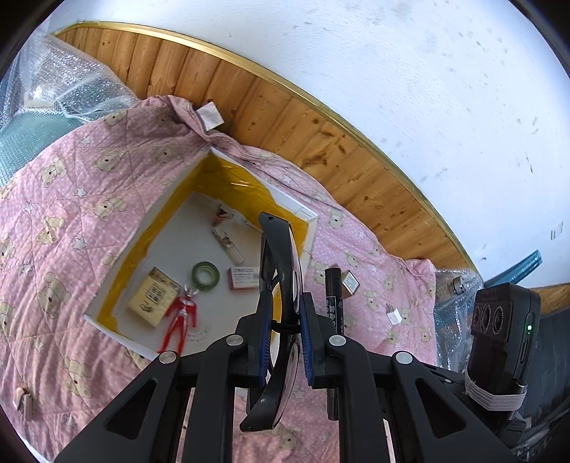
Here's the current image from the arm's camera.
Question: Check this for me: is the green tape roll at column 206, row 269 narrower than 6 centimeters?
Answer: yep

Question: How should the box at column 173, row 238 be displaced, using the camera's left/right, up/down and forward/back directions, so that it sits where the green tape roll at column 206, row 269 is? Measure in centimetres.
Answer: right 5.8 centimeters / down 5.0 centimeters / forward 0.9 centimeters

